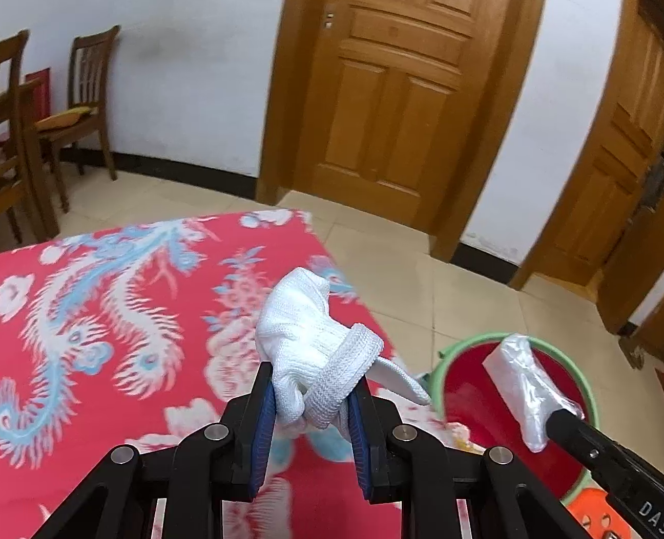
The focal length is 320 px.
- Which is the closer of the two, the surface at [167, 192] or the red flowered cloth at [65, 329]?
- the red flowered cloth at [65, 329]
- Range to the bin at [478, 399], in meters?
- 0.43 m
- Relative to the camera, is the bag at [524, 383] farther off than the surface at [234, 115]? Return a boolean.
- false
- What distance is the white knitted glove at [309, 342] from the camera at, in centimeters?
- 12 cm
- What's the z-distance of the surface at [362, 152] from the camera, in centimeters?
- 147 cm
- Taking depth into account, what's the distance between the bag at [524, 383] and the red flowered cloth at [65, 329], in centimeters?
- 36 cm
